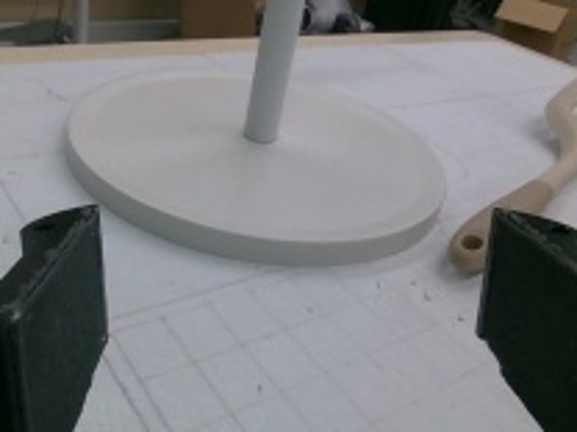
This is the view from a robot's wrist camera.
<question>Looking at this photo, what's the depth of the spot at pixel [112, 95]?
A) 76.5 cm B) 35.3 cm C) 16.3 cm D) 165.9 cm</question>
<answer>B</answer>
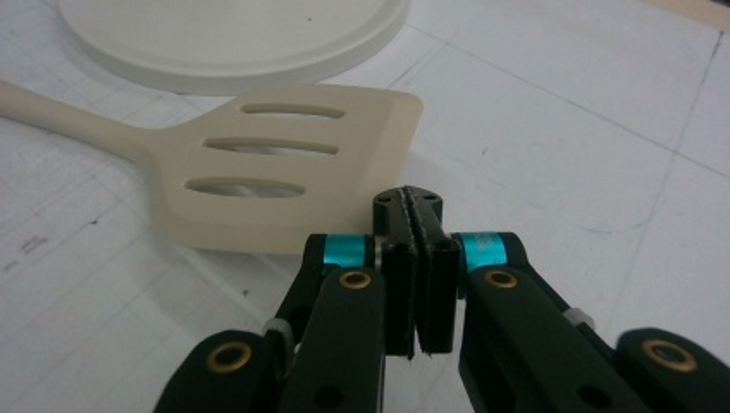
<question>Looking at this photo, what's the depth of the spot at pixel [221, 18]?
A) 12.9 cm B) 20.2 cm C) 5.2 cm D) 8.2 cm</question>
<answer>B</answer>
